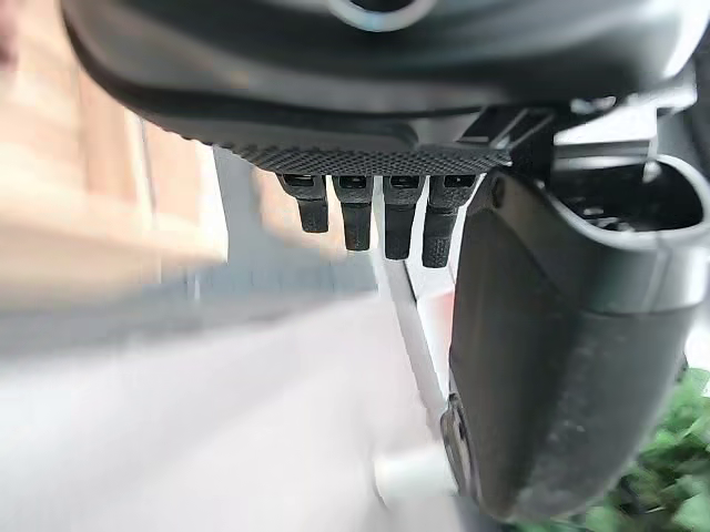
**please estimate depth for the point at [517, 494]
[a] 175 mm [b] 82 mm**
[b] 82 mm

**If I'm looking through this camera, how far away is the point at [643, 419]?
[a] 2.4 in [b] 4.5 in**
[a] 2.4 in

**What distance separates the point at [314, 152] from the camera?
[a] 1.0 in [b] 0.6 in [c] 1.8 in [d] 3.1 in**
[d] 3.1 in

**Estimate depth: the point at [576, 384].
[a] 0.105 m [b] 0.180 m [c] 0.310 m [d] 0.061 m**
[d] 0.061 m

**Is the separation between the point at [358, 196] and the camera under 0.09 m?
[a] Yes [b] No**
[b] No

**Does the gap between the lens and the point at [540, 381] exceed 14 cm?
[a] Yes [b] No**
[b] No

